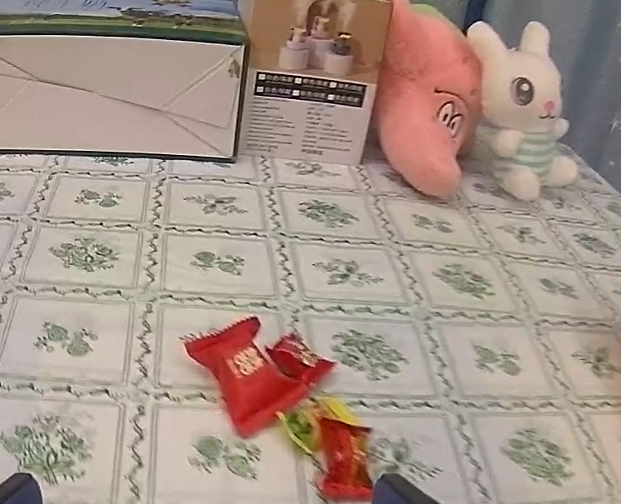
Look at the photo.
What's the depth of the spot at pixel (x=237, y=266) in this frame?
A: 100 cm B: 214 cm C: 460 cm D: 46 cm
D

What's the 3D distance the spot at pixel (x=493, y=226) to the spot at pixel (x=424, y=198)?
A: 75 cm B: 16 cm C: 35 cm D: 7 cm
D

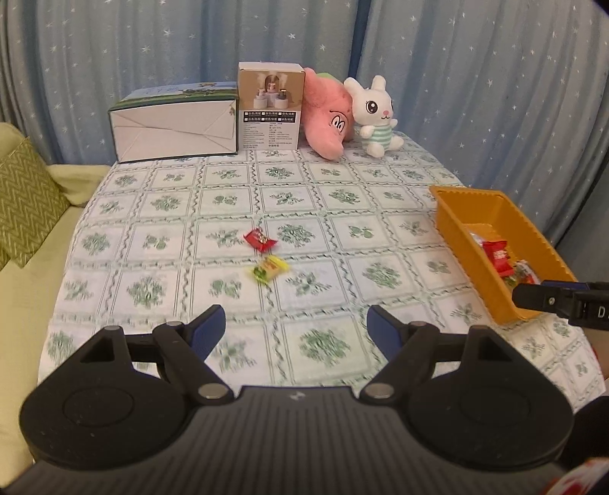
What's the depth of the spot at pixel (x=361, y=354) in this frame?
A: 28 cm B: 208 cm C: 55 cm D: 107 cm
A

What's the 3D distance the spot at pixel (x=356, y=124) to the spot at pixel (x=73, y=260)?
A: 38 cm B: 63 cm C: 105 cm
B

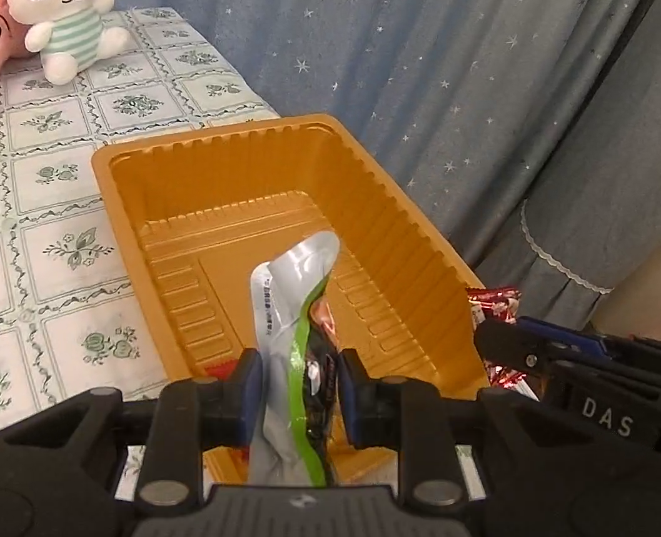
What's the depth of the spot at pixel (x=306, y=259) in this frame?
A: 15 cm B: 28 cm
A

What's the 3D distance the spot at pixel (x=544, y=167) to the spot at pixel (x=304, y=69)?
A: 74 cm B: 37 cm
A

